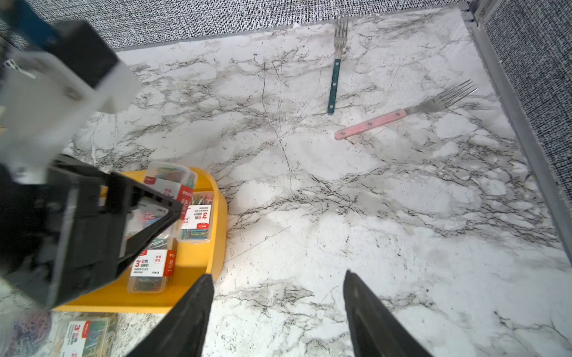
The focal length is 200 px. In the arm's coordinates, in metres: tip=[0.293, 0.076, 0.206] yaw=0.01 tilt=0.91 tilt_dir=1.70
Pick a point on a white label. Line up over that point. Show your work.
White label: pixel (197, 217)
Going straight down, the gripper lands at: (299, 278)
Gap right in the picture ≈ -0.144 m
Gap up in the picture ≈ 0.072 m
Picture right, in the arm's axes = (cos(yaw), sin(yaw)) = (cos(0.01), sin(0.01)) = (1.000, 0.010)
Picture up, in the arm's axes = (-sin(yaw), cos(yaw)) = (-0.010, 1.000)
Move = gap right · picture right + gap up · picture up = -0.144 · (1.000, 0.010) + 0.072 · (-0.010, 1.000) = (-0.145, 0.071) m
New position = tip + move = (0.293, 0.076) + (-0.145, 0.071) = (0.148, 0.147) m
Distance to move = √((-0.145)² + 0.071²) = 0.161 m
Lined up to begin with (within 0.02 m)? 0.161 ≥ 0.02, so no
